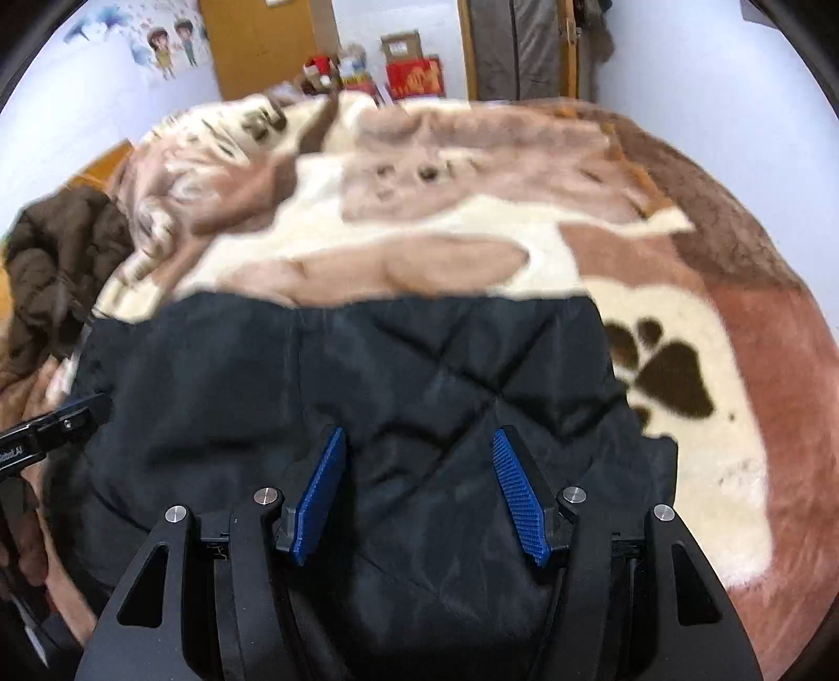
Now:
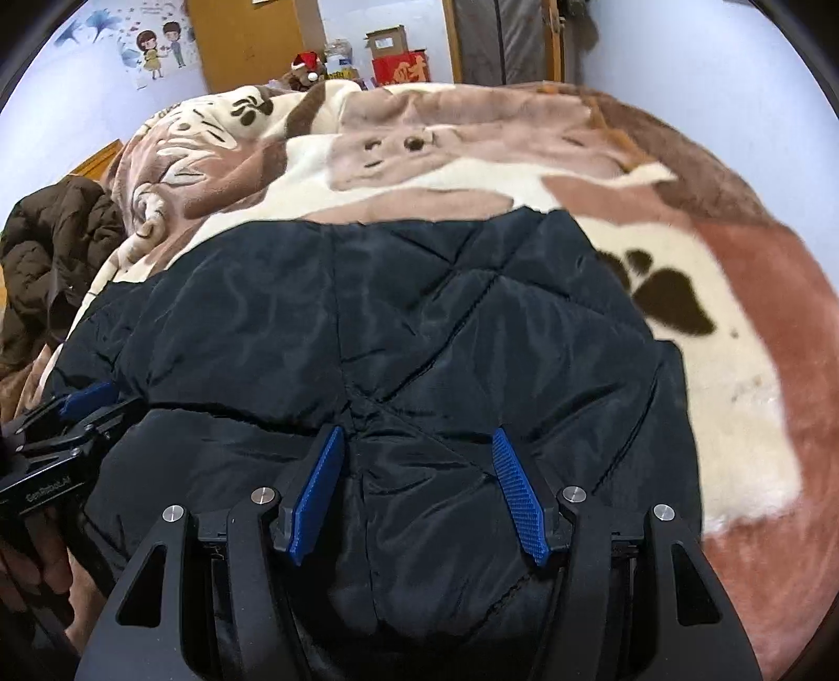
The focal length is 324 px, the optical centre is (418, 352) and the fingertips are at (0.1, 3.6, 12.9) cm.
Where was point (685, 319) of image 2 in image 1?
[686, 401]
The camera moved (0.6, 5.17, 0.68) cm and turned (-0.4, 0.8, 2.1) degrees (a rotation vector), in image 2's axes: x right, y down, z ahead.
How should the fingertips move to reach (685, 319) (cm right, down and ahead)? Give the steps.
Match in image 1: (686, 401)
Lens distortion: too large to triangulate
Estimated depth ~ 17.6 cm
Right of the camera ~ 19.6 cm
Down from the camera ~ -2.4 cm
Offset = (right, down, depth) - fingertips = (19.6, -2.4, 17.6) - (0.1, 3.6, 12.9) = (19.5, -6.0, 4.7) cm
If I closed now, would that point be between the fingertips? no
